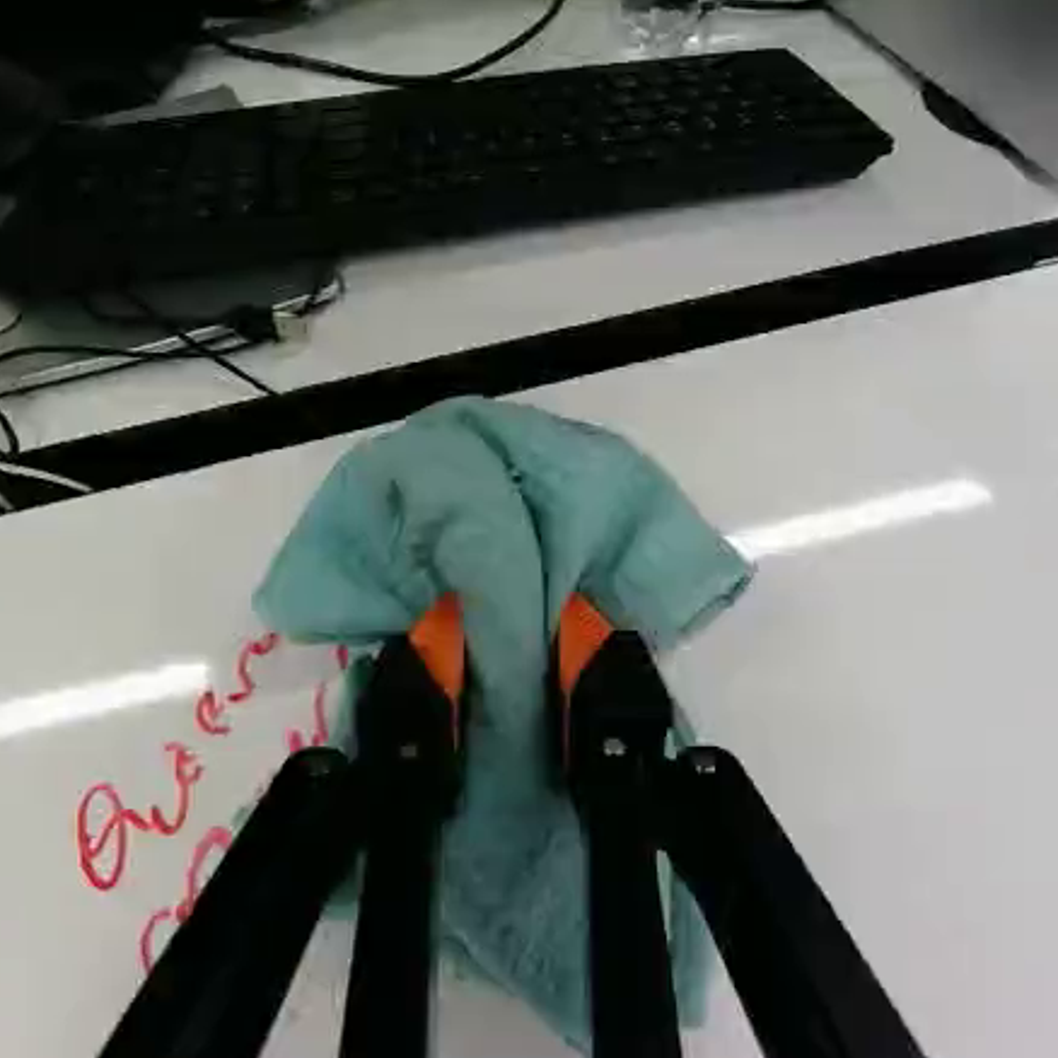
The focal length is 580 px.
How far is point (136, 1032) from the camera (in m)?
0.079
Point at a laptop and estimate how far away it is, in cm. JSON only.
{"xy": [1039, 25], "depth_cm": 27.7}
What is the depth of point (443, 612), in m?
0.143
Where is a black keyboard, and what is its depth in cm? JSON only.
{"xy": [462, 170], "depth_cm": 28.0}
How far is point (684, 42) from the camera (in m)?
0.369
